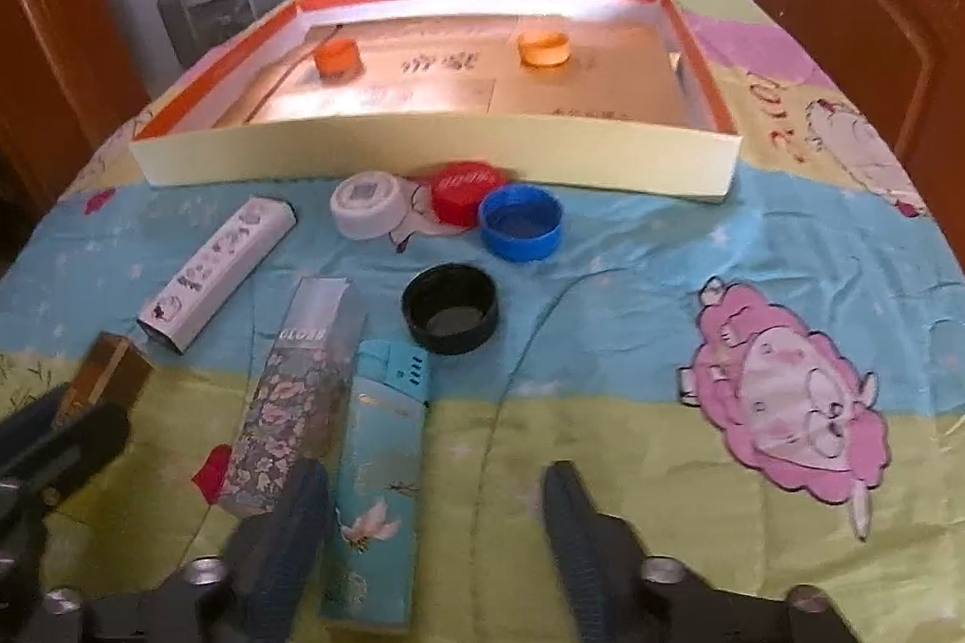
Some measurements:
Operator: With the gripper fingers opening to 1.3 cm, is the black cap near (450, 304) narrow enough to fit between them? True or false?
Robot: False.
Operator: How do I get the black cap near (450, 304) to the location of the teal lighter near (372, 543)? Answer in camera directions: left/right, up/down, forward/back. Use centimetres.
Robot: Left 2.0 cm, down 6.1 cm, back 5.0 cm.
